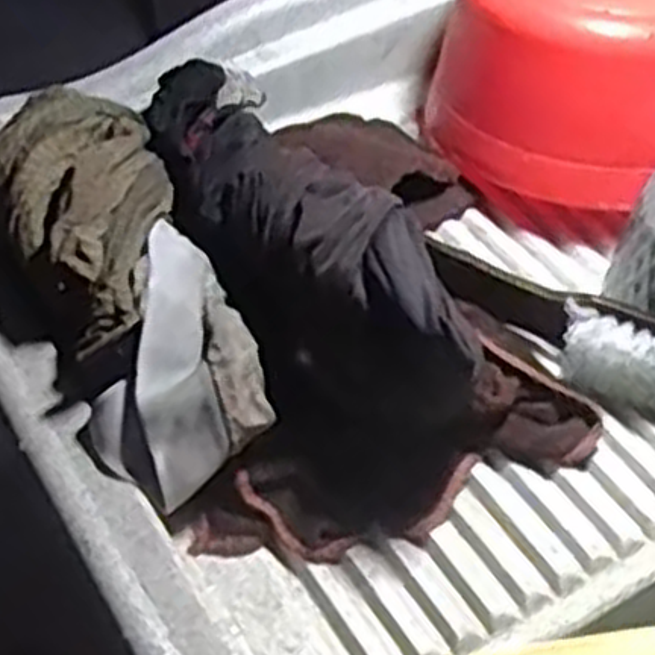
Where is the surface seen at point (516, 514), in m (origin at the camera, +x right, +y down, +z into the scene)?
(0.085, 0.084, 0.496)

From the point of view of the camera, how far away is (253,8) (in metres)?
0.637

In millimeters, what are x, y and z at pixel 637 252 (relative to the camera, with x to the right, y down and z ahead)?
(154, -37, 549)

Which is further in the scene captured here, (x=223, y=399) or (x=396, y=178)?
(x=396, y=178)

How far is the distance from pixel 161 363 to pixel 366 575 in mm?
126

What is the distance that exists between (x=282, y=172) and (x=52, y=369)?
5.57 inches

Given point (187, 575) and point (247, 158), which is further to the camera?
point (247, 158)

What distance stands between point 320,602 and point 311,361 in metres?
0.102

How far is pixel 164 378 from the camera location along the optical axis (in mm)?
468

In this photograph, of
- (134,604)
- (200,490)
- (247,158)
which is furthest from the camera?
(247,158)

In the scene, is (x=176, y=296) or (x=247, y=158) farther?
(x=247, y=158)

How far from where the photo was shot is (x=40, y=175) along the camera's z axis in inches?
20.82

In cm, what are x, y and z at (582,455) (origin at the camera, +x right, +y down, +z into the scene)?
(11.9, 6.0, 51.6)

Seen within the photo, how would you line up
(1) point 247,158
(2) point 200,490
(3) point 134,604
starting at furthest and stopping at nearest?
(1) point 247,158 > (2) point 200,490 > (3) point 134,604

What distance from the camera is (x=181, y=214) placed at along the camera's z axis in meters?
0.544

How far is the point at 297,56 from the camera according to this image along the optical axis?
2.180ft

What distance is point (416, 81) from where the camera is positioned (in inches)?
27.48

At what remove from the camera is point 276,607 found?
457 millimetres

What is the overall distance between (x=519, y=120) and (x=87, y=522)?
31.3 cm

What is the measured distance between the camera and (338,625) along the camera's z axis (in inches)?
18.16

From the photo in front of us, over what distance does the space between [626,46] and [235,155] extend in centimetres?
20.1

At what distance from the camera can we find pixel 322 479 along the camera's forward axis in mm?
485

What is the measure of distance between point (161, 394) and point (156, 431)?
0.016m
